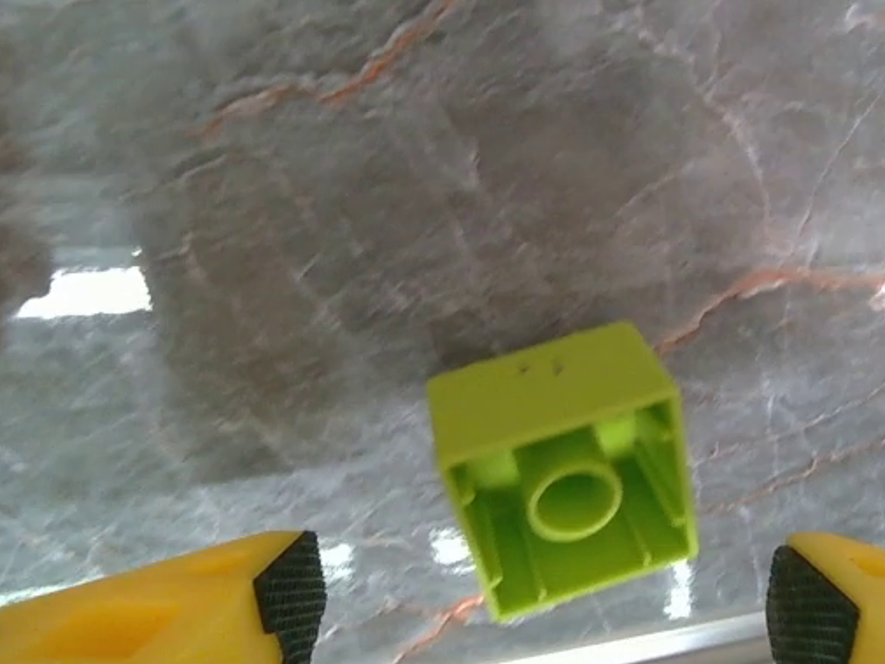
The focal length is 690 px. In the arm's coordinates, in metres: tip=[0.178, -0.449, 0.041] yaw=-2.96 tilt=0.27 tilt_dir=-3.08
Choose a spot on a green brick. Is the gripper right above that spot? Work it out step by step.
Green brick: at (563, 473)
Spot straight below the gripper: (539, 547)
Offset right in the image ≈ 0.004 m
Offset up in the image ≈ 0.014 m
Image right, in the arm's axes = (cos(yaw), sin(yaw)) = (cos(-2.96), sin(-2.96)) = (-0.984, -0.181)
Image up, in the arm's axes = (-sin(yaw), cos(yaw)) = (0.181, -0.984)
Move = offset right × image right + offset up × image up = 0.004 × (-0.984, -0.181) + 0.014 × (0.181, -0.984) = (-0.001, -0.015) m
New position = tip + move = (0.178, -0.449) + (-0.001, -0.015) = (0.177, -0.464) m
Length of the move = √((-0.001)² + (-0.015)²) = 0.015 m
Lined up (within 0.02 m)? 0.015 < 0.02, so yes
